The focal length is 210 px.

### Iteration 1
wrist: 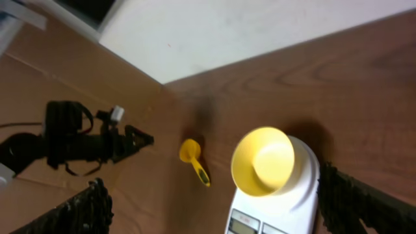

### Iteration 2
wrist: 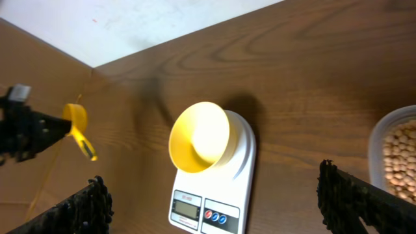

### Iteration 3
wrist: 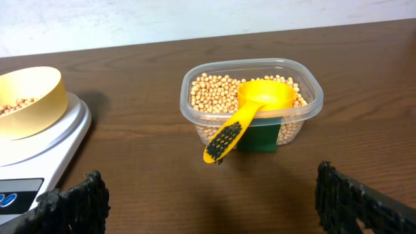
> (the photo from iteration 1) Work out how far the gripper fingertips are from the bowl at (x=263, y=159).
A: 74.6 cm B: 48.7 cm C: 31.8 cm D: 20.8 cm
C
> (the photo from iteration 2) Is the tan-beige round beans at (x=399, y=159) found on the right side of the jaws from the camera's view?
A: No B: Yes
B
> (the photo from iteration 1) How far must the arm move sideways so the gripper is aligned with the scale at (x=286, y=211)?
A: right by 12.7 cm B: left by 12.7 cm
A
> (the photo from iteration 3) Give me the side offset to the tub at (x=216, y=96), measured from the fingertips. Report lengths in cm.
right by 1.3 cm
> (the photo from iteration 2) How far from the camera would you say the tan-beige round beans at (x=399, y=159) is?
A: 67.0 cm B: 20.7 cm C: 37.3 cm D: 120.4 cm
B
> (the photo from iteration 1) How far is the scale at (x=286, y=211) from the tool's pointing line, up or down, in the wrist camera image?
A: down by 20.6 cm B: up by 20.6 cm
A
